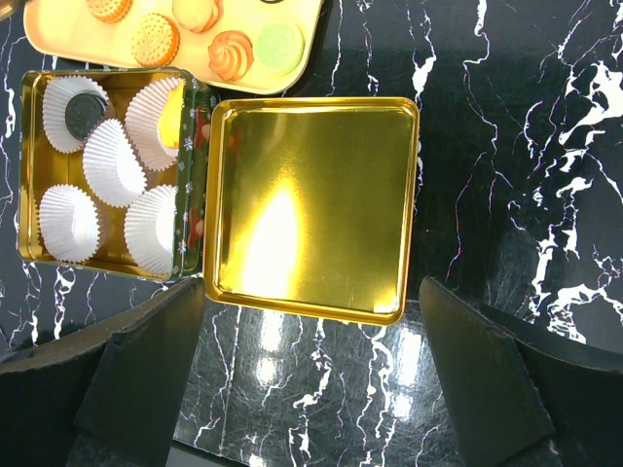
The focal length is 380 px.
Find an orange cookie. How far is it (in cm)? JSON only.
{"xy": [154, 44], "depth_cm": 33.8}
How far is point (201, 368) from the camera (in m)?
0.360
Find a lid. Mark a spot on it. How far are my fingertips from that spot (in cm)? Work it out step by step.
Where the fingertips would meet: pixel (310, 287), depth ≈ 14.9 cm
Lid: pixel (312, 175), depth ≈ 31.8 cm
Ahead = object depth − fingertip depth = 31.8 − 14.9 = 16.9 cm
Right of the fingertips ≈ 0.0 cm
Down from the fingertips ≈ -7.1 cm
Straight-line distance = √(ahead² + right² + down²) = √(16.9² + 0.0² + (-7.1)²) = 18.3 cm
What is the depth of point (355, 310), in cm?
31.2
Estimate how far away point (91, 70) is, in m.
0.319
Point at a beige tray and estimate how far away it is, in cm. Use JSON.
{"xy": [61, 28], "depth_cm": 38.1}
